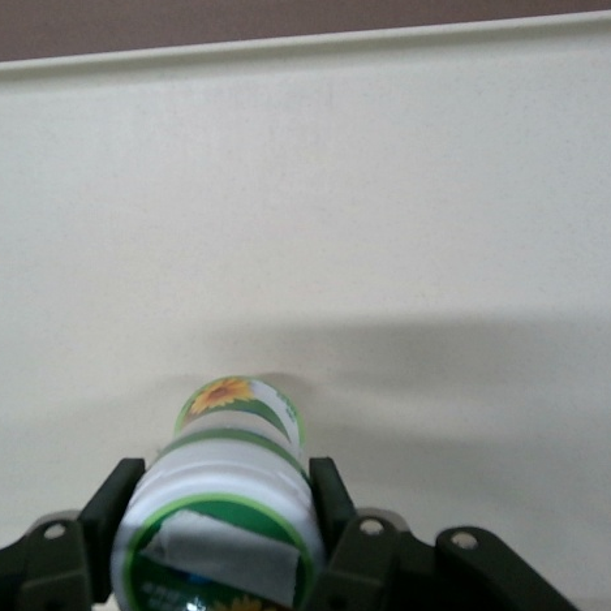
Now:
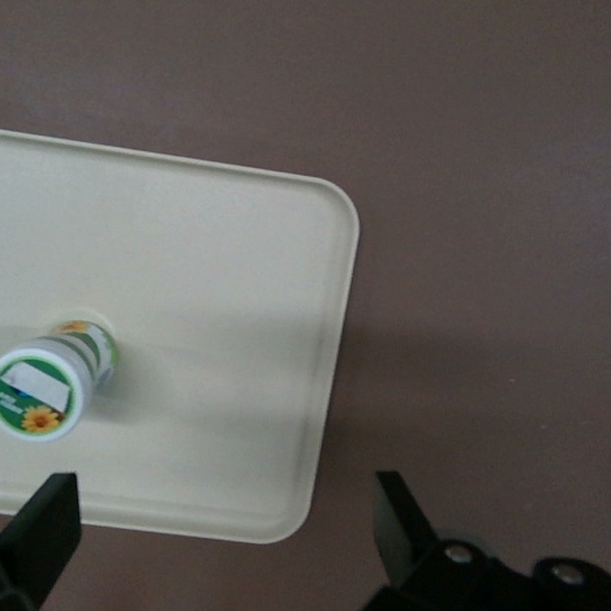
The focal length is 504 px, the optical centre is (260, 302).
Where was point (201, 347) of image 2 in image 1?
[460, 336]
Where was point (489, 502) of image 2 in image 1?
out of view
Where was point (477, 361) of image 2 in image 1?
out of view
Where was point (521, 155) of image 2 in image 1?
out of view
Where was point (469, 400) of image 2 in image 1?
out of view
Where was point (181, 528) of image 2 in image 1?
out of view
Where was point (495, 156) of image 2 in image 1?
out of view
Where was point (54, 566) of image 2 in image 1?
on the gripper
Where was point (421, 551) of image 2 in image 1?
on the gripper
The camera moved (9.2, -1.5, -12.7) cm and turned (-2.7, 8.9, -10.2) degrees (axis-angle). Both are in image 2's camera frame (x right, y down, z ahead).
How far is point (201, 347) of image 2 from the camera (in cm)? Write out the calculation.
Same point in image 1: (460, 336)
Lens distortion: small
Corrected for the turn = (460, 336) rotated by (2.7, -8.9, 10.2) degrees = (367, 338)
Parallax in x = 367 − 201 = 166 px
Pixels from centre = 367 − 260 = 107 px
Depth = (focal length × move right − pixels from centre × move ahead) ÷ parallax = (504 × 9.2 − 107 × (-12.7)) ÷ 166 = (4636.8 − (-1358.9)) ÷ 166 = 5995.7 ÷ 166 = 36.1 cm
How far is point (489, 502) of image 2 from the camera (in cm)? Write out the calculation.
Same point in image 1: out of view, so can't triangulate
Estimated depth ≈ 39.0 cm
